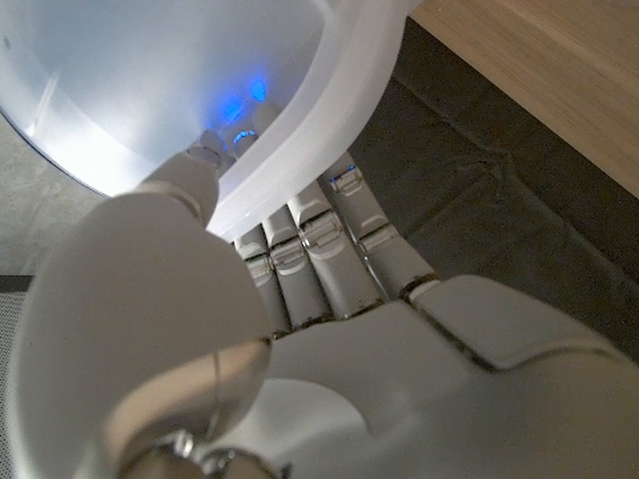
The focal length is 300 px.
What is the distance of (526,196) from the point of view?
51.5 centimetres

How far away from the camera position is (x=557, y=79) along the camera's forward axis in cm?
44.2

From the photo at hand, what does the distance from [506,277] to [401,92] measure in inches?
14.37

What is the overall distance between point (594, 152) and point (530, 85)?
12.2 centimetres

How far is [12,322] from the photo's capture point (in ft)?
3.20

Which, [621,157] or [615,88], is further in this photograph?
[621,157]

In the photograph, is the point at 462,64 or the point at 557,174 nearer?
the point at 557,174

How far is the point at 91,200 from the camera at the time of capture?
3.452 feet

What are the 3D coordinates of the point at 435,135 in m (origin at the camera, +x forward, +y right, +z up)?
(0.586, 0.206, 0.175)

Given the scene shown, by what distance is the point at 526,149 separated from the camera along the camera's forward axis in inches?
20.60

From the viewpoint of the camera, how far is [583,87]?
41.5 centimetres

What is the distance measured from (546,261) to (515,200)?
0.09m

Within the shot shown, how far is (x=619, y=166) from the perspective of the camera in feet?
1.52

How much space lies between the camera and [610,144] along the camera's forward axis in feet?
1.46

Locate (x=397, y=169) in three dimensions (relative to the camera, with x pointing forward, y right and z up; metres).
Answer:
(0.609, 0.145, 0.124)

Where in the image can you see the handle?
(316,113)

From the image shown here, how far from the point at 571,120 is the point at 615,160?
71 mm
